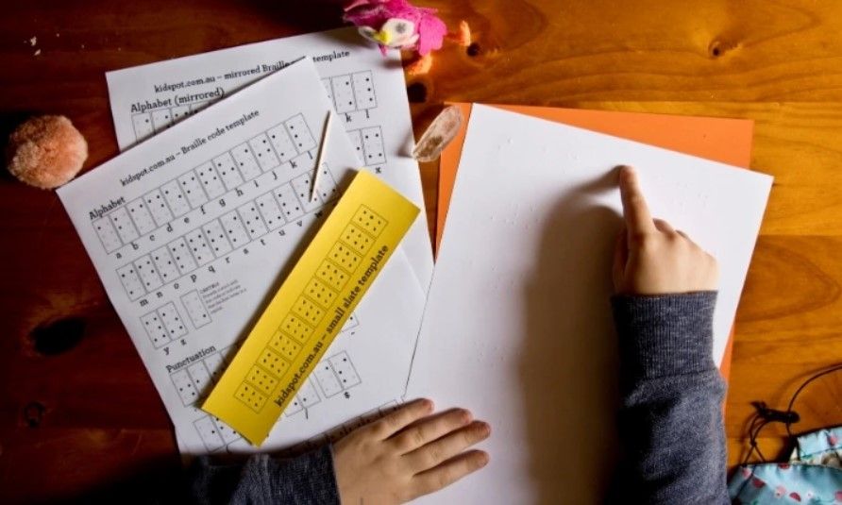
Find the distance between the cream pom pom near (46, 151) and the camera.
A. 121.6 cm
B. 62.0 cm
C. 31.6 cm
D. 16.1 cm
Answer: B
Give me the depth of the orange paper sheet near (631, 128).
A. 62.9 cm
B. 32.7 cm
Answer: A
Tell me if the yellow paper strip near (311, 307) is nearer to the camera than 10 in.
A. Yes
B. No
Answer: B
